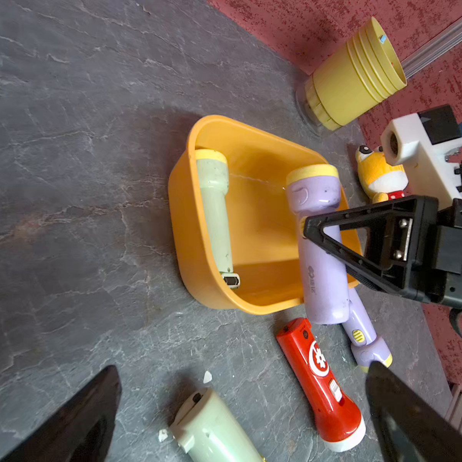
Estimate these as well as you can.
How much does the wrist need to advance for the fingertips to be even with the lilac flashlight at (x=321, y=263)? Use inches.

4.3

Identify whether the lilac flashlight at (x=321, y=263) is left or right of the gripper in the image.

right

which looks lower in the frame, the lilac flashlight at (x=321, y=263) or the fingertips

the fingertips

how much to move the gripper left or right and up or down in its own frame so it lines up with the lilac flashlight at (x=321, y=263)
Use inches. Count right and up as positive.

[2.4, -1.1]

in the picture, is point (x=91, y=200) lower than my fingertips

no

